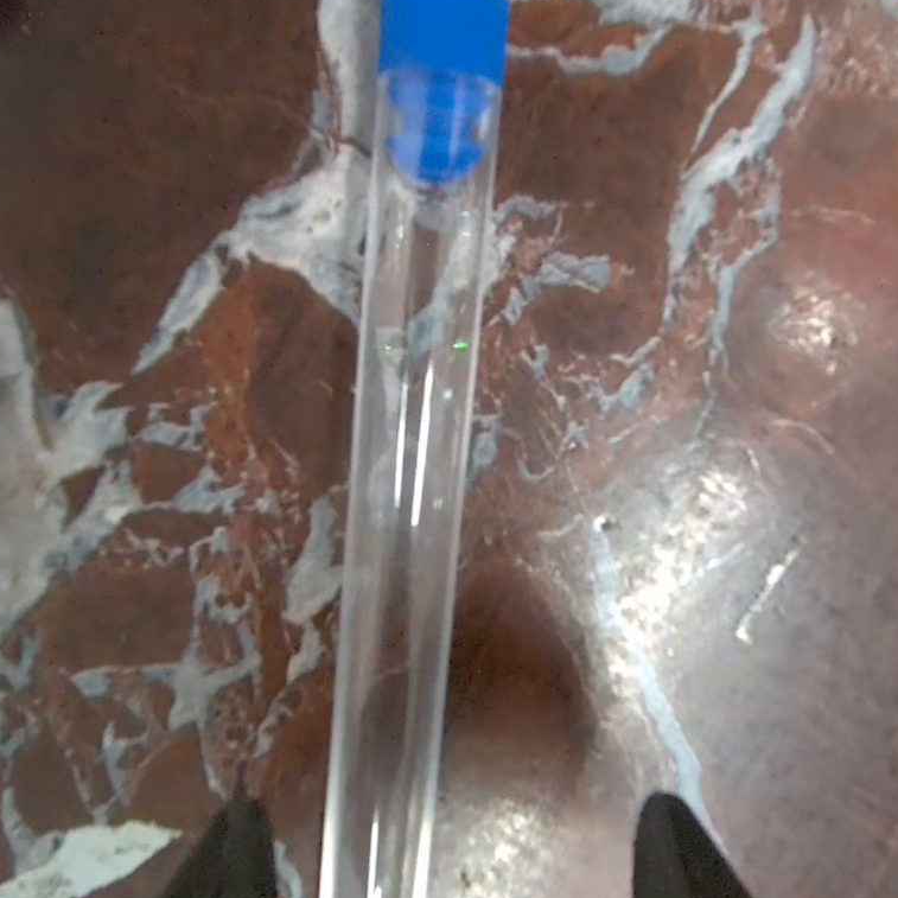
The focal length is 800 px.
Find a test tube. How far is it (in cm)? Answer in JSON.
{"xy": [444, 32], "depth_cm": 9.2}
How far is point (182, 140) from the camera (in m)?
0.105
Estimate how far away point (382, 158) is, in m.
0.105
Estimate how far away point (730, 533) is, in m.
0.114
